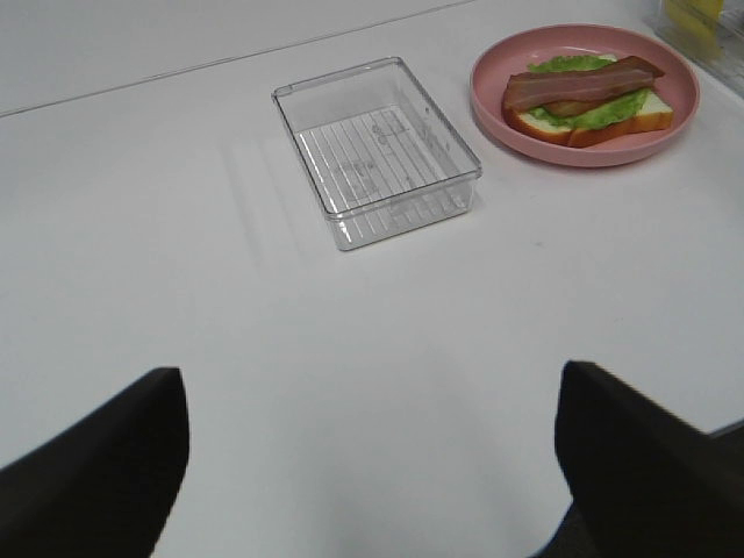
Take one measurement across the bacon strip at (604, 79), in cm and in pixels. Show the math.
True span ≈ 15.0 cm
Edges: (504, 95), (662, 70)
Span in the image = √((662 − 504)² + (95 − 70)²) = 160 px
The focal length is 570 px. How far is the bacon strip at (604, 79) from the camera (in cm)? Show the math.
Distance = focal length × true span / span in the image = 570 × 15.0 / 160 = 53.4 cm
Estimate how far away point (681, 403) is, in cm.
37.0
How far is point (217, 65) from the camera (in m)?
0.679
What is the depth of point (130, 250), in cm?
49.4
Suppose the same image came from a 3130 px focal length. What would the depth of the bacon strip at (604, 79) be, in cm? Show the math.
Distance = focal length × true span / span in the image = 3130 × 15.0 / 160 = 293.4 cm
